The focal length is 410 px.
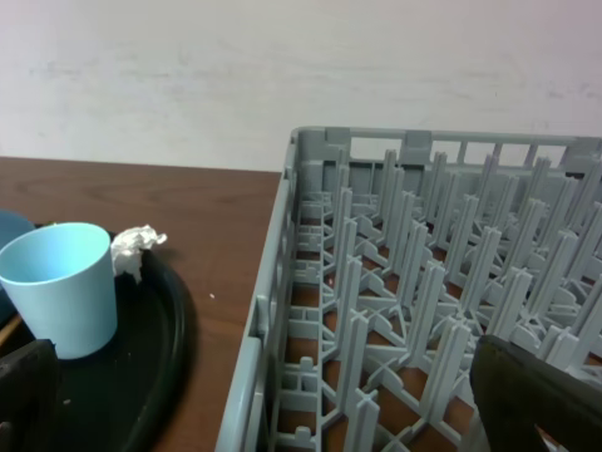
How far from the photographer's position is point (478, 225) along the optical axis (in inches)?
18.61

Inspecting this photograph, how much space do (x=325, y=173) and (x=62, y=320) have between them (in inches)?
13.55

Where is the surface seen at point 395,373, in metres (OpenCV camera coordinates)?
(0.069, 0.108, 0.305)

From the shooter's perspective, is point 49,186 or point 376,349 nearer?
point 376,349

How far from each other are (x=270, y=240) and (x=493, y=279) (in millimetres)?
232

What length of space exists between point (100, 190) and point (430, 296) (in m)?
0.47

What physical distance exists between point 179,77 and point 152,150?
126 millimetres

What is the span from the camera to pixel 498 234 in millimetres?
326

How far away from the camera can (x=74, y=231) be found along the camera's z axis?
30.2cm

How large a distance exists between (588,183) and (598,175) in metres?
0.01

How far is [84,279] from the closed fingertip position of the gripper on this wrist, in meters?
0.21

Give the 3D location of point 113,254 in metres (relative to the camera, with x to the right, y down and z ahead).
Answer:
(-0.168, 0.025, 0.351)

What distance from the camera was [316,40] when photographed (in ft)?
1.75

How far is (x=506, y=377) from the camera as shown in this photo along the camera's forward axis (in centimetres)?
8.3

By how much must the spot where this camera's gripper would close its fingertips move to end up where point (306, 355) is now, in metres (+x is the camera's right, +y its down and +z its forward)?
(0.012, 0.062, 0.210)

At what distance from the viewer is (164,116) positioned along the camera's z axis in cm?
59.5

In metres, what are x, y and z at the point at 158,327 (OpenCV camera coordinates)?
(-0.119, 0.084, 0.330)

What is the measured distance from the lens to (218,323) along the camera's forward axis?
0.35 meters

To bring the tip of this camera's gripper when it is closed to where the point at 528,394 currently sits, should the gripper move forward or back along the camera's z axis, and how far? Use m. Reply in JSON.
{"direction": "back", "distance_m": 0.018}

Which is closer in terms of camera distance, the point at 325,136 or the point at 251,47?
the point at 325,136

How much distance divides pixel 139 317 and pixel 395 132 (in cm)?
34.7

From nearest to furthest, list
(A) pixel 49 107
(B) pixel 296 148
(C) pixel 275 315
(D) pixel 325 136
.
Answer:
(C) pixel 275 315, (B) pixel 296 148, (D) pixel 325 136, (A) pixel 49 107

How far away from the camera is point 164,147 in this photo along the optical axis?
0.62 m

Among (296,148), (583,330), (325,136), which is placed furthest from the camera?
(325,136)

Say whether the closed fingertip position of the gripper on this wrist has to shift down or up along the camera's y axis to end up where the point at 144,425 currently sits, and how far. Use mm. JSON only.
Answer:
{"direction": "down", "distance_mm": 94}

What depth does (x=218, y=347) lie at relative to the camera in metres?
0.32
